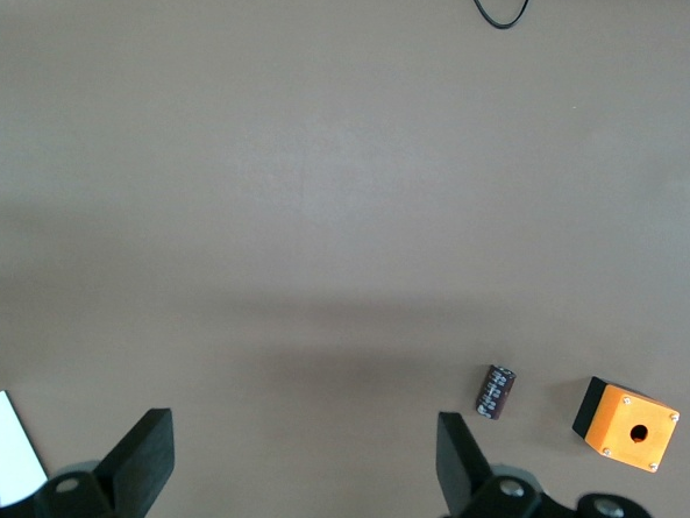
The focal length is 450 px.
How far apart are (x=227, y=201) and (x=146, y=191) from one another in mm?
104

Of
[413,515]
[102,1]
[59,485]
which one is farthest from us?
[413,515]

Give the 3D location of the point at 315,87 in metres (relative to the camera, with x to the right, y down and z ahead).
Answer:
(-0.036, -0.211, 0.553)

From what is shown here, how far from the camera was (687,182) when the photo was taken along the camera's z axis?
567 mm

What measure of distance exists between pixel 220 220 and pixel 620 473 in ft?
2.033

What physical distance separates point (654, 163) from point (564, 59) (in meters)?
0.172

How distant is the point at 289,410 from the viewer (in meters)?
0.585

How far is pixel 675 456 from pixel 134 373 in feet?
2.358

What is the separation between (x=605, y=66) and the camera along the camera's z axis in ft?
1.819

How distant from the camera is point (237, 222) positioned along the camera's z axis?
1.854 ft

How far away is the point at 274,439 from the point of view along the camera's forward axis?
0.588 meters

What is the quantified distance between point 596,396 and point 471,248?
9.61 inches

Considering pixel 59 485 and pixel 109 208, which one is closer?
pixel 59 485

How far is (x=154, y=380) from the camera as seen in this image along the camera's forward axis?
58.0 cm

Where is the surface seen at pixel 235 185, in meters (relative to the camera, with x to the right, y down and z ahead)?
(-0.137, -0.092, 0.561)

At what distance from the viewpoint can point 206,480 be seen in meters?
0.591

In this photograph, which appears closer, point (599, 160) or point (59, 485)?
point (59, 485)

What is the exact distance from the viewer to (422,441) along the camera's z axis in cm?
59.0

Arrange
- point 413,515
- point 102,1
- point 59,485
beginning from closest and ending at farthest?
point 59,485, point 102,1, point 413,515

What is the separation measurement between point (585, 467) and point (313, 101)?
23.30 inches

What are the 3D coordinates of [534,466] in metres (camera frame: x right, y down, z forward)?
(0.250, 0.274, 0.594)

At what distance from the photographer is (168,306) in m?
0.573

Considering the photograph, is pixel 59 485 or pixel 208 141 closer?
pixel 59 485
